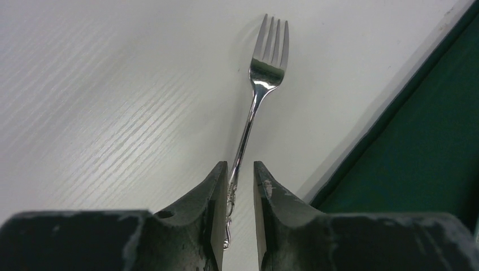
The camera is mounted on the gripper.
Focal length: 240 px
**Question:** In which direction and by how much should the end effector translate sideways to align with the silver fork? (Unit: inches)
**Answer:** right 0.8

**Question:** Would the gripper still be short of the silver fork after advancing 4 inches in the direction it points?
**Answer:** No

